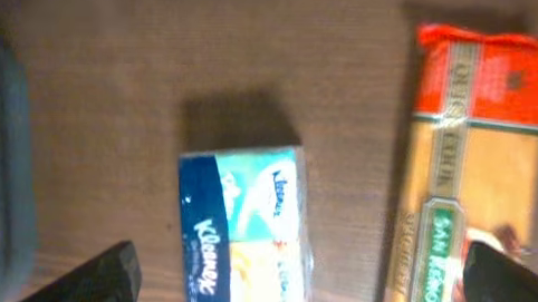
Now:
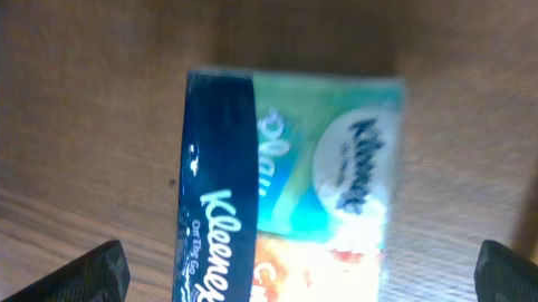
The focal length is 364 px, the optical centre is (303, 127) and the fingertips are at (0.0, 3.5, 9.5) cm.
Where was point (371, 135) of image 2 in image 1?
[281, 177]
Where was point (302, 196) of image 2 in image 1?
[251, 216]
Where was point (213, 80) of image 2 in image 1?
[193, 160]
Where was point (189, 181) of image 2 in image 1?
[186, 218]
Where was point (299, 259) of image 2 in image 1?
[254, 251]
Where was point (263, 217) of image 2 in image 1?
[231, 232]
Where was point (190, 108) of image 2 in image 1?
[182, 176]
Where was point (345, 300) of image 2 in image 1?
[281, 266]
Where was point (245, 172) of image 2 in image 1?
[217, 208]
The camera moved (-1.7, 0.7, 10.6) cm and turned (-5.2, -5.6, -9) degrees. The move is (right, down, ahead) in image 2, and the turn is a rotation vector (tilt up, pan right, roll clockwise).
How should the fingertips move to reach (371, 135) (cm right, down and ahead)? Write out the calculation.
Same point in image 1: (281, 177)
Lens distortion: small
Corrected for the turn = (281, 177) rotated by (5.2, 5.6, 9) degrees = (312, 142)
Shift in x = 312 - 371 = -59 px
Pixels from centre = 312 - 303 = 9 px
Depth = (focal length * move right - pixels from centre * move ahead) / shift = (364 * (-1.7) - 9 * 10.6) / (-59) = (-618.8 - 95.4) / (-59) = -714.2 / (-59) = 12.1 cm
Right of the camera = (x - centre x) * depth / focal length = (371 - 303) * 12.1 / 364 = 2.3 cm
Down from the camera = (y - centre y) * depth / focal length = (135 - 127) * 12.1 / 364 = 0.3 cm
From the fingertips = (right, down, depth) - fingertips = (2.3, 0.3, 12.1) - (0.0, 3.5, 9.5) = (2.3, -3.2, 2.6) cm
Between the fingers? no
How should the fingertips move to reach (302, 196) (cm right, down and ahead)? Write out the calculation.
Same point in image 1: (251, 216)
Lens distortion: small, but the parallax is too slight for a reliable depth
Depth by eye: about 11.7 cm
Right of the camera = (x - centre x) * depth / focal length = (302 - 303) * 11.7 / 364 = 0.0 cm
Down from the camera = (y - centre y) * depth / focal length = (196 - 127) * 11.7 / 364 = 2.2 cm
From the fingertips = (right, down, depth) - fingertips = (0.0, 2.2, 11.7) - (0.0, 3.5, 9.5) = (0.0, -1.3, 2.2) cm
Between the fingers? no
